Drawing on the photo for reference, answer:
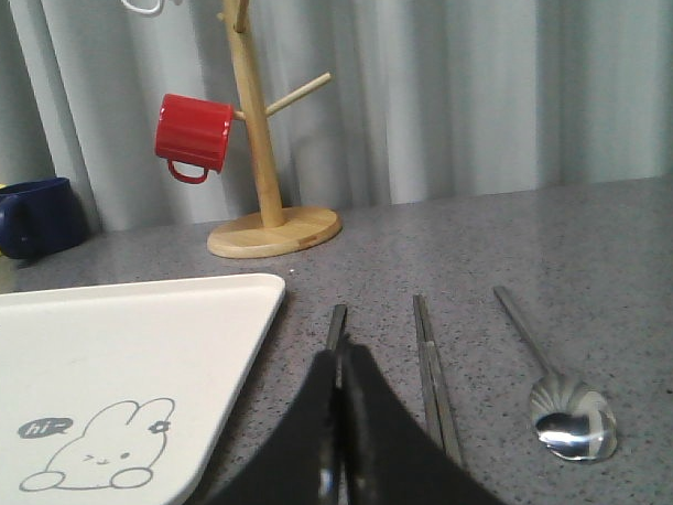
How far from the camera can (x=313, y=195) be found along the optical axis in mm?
683

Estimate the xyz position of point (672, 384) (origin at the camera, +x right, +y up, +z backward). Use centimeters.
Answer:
(17.2, -6.7, -28.2)

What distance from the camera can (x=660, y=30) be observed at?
58.0 cm

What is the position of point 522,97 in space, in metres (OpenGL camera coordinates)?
(0.212, 0.177, -0.621)

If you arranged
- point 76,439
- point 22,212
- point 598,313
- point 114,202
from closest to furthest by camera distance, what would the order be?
1. point 76,439
2. point 598,313
3. point 22,212
4. point 114,202

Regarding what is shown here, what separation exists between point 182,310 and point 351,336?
0.511 ft

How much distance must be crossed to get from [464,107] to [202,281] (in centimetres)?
37.2

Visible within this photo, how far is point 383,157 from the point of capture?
0.664 m

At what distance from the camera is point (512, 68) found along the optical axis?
0.612 m

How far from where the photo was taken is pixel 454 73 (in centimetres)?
62.8

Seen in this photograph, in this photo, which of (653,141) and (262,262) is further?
(653,141)

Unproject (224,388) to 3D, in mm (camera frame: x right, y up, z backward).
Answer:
(-67, -81, -327)

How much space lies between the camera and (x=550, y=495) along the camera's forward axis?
0.226 meters

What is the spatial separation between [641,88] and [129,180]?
622 mm

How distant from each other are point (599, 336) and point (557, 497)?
13.7 cm

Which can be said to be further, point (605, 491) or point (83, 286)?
point (83, 286)

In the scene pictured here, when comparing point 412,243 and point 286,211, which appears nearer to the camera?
point 412,243

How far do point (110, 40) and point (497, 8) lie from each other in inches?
17.73

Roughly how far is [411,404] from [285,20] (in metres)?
0.474

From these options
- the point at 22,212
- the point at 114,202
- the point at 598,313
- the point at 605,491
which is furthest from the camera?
the point at 114,202

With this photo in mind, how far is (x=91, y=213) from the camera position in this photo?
0.722 m

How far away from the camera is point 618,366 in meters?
0.302

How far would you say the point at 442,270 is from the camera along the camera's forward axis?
0.457 metres
